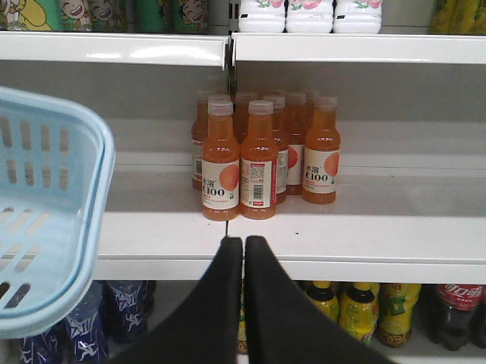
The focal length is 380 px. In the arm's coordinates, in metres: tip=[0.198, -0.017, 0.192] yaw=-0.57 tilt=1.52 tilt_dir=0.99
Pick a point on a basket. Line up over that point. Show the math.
Basket: pixel (56, 144)
Where the gripper would land: below the image
Gap right in the image ≈ -0.164 m
Gap up in the image ≈ 0.233 m
Image right, in the arm's axes = (cos(yaw), sin(yaw)) = (cos(-0.57), sin(-0.57)) = (0.842, -0.540)
Image up, in the arm's axes = (-sin(yaw), cos(yaw)) = (0.540, 0.842)
Move = gap right × image right + gap up × image up = -0.164 × (0.842, -0.540) + 0.233 × (0.540, 0.842) = (-0.012, 0.285) m
Target = tip + move = (0.198, -0.017) + (-0.012, 0.285) = (0.186, 0.268) m
Length of the move = √((-0.012)² + 0.285²) = 0.285 m
Lined up to begin with (within 0.02 m)? 0.285 ≥ 0.02, so no
